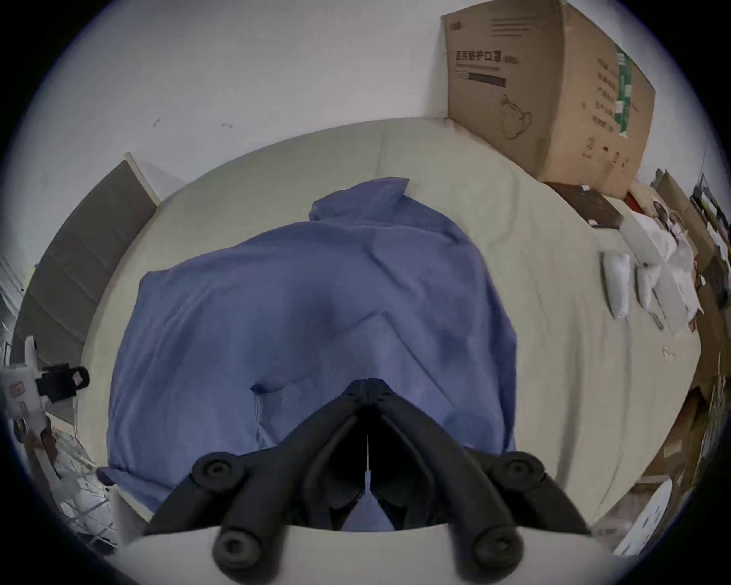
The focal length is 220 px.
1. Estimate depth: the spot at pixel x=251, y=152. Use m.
0.711 metres
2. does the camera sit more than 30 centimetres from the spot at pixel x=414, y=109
yes
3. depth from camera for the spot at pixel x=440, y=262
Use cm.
22.8 centimetres
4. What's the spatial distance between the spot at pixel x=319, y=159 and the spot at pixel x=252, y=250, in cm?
36.9 centimetres
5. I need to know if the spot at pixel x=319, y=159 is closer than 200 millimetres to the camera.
no
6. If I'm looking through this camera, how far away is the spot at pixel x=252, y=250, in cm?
26.3 centimetres
